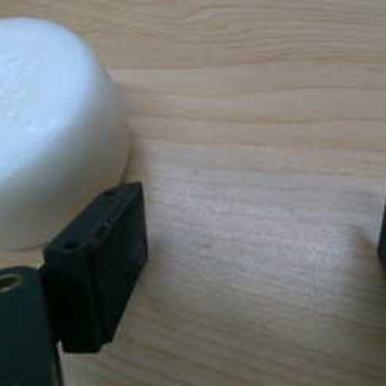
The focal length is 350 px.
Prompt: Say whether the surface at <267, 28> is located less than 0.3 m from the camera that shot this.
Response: yes

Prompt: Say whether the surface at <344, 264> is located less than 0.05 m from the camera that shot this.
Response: no

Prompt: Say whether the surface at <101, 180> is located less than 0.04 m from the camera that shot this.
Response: no

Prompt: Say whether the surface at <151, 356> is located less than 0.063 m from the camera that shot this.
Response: no

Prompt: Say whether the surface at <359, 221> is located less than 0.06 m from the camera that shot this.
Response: no

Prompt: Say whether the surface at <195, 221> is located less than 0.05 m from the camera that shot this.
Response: no

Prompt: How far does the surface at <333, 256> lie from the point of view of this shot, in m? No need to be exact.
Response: The distance from the camera to the surface at <333, 256> comes out to 0.10 m.

